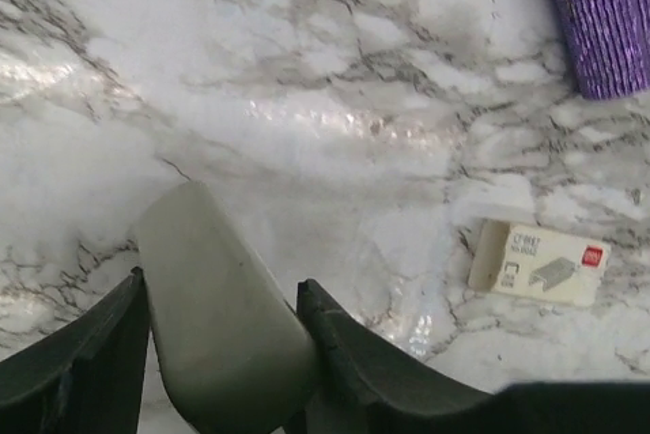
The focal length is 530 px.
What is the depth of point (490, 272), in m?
0.222
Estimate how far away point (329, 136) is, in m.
0.211
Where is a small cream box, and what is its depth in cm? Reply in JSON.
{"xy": [521, 259], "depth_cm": 22.0}
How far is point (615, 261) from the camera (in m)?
0.251
